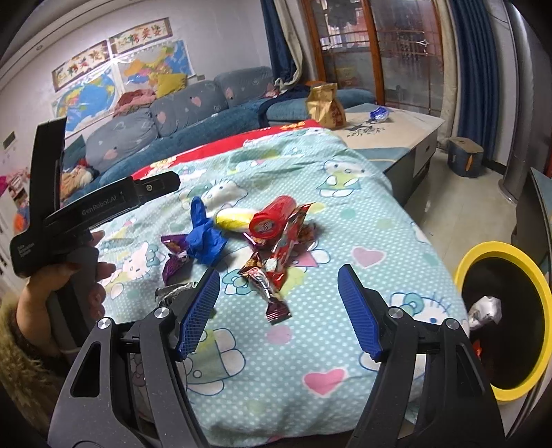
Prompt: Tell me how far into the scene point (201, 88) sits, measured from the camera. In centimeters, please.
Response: I'd say 222.2 centimeters.

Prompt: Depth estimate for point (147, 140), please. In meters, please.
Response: It's roughly 1.969 meters from the lens.

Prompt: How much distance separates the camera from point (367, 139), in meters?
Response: It's about 0.837 meters away.

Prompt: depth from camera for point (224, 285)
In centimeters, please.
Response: 22.3 centimeters or so.

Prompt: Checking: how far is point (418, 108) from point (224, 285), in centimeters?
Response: My estimate is 247.8 centimeters.

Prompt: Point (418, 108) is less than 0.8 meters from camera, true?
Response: no

